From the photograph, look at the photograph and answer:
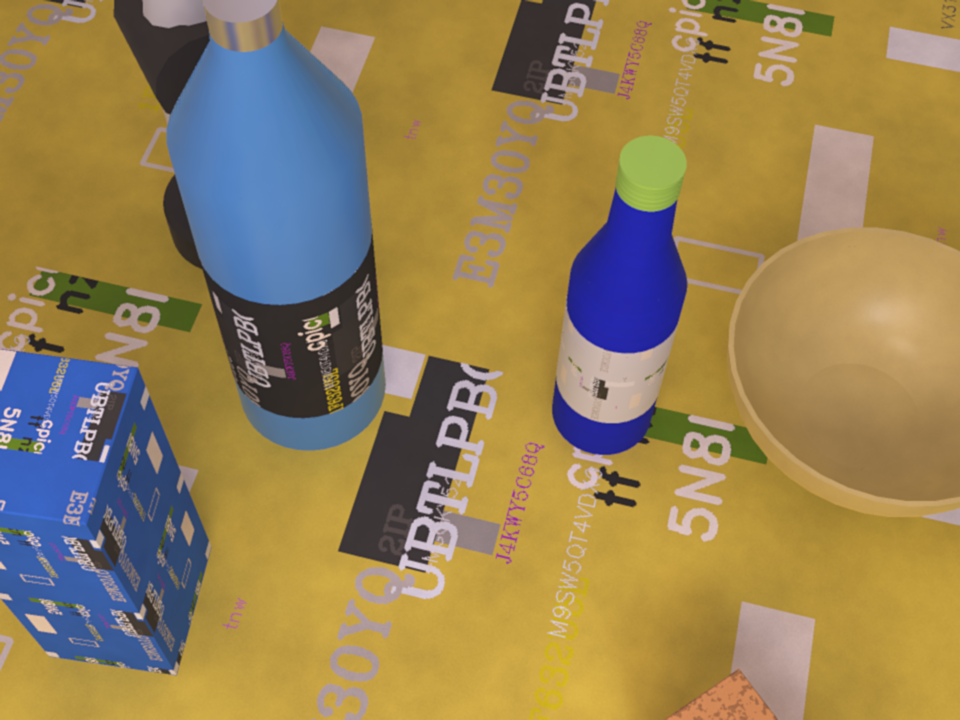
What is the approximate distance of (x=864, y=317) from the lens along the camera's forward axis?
31.06 inches

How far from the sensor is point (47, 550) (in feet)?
1.79

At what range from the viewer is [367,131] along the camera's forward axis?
881 millimetres

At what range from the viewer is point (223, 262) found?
0.60m

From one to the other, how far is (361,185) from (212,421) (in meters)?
0.23

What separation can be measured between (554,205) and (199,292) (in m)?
0.24

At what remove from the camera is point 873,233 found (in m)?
0.76

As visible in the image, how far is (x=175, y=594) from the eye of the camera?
658 mm

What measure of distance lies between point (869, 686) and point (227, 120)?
1.457 feet

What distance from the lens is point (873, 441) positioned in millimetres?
759

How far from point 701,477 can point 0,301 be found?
1.463ft

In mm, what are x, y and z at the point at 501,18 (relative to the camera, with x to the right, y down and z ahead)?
(16, -250, 939)

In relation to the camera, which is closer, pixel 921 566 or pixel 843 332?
pixel 921 566

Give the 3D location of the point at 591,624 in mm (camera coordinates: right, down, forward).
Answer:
(61, 145, 702)

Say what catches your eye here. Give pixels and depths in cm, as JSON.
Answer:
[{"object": "box", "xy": [94, 515], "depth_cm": 52.1}, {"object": "bowl", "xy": [855, 368], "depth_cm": 78.5}]

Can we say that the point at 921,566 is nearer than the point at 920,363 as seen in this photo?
Yes

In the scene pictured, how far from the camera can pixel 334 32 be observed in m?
0.93

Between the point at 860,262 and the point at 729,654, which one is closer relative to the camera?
the point at 729,654
